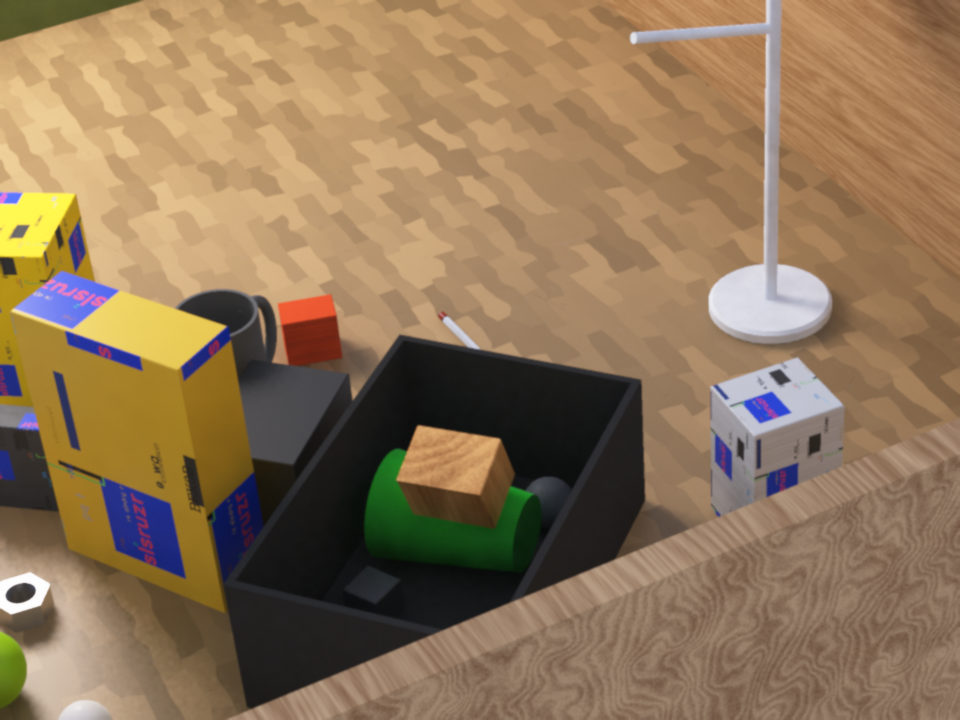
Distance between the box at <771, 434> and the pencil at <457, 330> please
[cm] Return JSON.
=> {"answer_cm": 40}
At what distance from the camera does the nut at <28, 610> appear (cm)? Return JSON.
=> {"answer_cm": 161}
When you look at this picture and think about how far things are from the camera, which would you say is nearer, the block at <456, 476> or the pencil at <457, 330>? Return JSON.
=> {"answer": "block"}
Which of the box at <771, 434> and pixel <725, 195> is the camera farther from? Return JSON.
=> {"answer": "pixel <725, 195>"}
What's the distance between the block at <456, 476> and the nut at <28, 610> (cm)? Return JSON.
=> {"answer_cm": 35}
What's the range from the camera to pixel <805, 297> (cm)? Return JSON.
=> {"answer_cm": 187}
